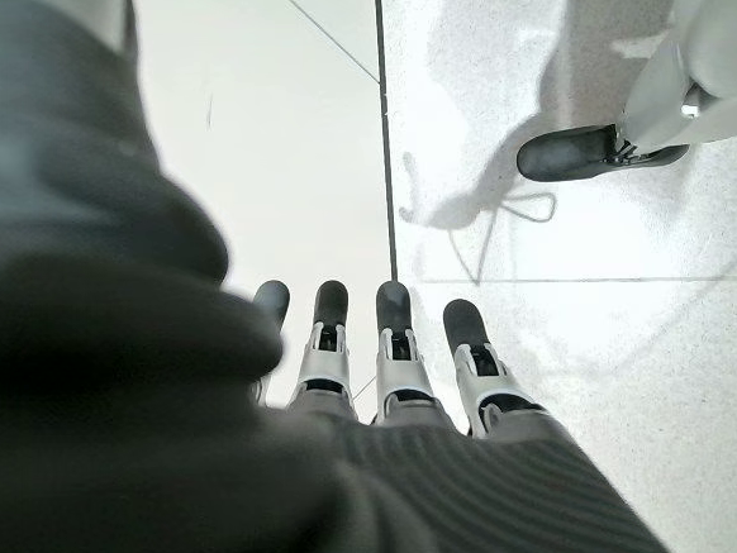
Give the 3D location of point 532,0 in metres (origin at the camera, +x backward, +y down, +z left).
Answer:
(-0.531, -0.363, -0.214)

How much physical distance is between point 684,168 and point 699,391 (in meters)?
0.283

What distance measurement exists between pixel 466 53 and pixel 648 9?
211 mm

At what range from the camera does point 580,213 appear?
54.4cm

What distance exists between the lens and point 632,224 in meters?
0.528

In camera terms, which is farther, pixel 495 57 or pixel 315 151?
pixel 495 57

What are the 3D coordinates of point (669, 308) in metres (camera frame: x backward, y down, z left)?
(-0.526, 0.041, -0.382)

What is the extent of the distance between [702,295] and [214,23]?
615mm

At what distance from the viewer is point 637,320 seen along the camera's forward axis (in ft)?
1.766

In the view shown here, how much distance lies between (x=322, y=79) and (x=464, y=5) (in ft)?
0.985

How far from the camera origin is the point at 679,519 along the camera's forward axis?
54.5 cm

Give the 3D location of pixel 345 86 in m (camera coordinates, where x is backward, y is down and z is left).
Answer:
(-0.443, -0.220, 0.028)

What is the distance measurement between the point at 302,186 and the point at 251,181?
72 millimetres

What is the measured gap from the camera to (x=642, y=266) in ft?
1.740

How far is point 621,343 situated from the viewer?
54.7cm

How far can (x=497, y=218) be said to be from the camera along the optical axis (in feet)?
1.896

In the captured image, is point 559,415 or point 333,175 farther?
point 559,415

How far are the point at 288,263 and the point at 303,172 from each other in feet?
0.301

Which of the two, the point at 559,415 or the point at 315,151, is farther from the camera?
the point at 559,415

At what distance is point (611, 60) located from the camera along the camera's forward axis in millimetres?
513

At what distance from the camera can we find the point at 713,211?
501 millimetres
